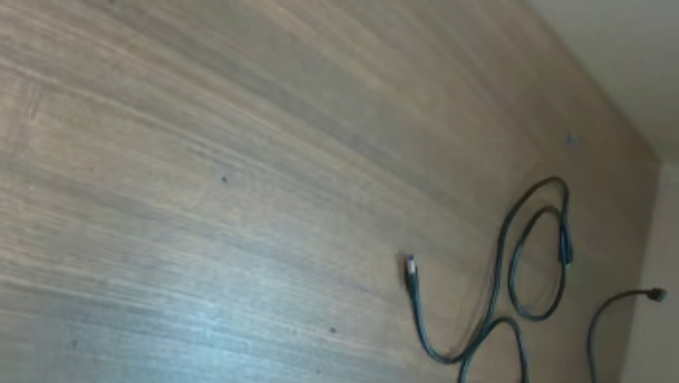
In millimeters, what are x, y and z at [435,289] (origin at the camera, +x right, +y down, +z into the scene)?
(87, 91, 582)

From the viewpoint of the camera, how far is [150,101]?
360 millimetres

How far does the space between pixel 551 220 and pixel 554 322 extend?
12.7 cm

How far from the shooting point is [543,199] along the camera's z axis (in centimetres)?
72.9

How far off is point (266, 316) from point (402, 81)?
0.229 meters

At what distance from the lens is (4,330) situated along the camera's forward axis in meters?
0.301

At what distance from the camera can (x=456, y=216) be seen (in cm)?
60.3

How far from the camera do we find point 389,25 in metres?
0.517

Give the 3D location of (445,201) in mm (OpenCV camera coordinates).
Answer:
(95, 10, 586)

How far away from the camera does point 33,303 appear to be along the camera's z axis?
311 millimetres

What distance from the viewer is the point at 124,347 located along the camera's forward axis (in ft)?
1.151

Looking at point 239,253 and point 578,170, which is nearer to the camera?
point 239,253

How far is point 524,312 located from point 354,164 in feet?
1.078

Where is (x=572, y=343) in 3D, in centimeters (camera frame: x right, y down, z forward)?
(29.2, 19.3, 80.8)

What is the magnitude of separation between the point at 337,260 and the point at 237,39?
0.597 ft

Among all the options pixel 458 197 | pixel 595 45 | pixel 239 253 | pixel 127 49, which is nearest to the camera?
pixel 127 49

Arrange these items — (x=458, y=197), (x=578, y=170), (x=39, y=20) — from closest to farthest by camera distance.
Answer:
1. (x=39, y=20)
2. (x=458, y=197)
3. (x=578, y=170)

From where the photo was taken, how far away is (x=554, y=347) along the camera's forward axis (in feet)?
2.533

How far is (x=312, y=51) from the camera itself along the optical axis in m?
0.456

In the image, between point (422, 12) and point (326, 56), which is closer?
point (326, 56)

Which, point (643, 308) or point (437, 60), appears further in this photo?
point (643, 308)

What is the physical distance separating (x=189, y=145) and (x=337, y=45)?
5.99 inches

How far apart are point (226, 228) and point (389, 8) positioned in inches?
9.17
